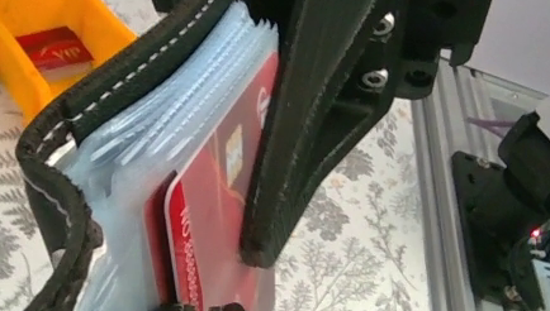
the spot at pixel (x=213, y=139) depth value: 9.6 cm
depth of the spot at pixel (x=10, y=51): 45.4 cm
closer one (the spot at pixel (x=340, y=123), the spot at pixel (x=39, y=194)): the spot at pixel (x=39, y=194)
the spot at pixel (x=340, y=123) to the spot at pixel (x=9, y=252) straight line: 35.2 cm
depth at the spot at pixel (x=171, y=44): 9.5 cm
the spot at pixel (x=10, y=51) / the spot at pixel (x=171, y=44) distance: 42.5 cm
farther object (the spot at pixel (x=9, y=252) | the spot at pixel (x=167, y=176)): the spot at pixel (x=9, y=252)
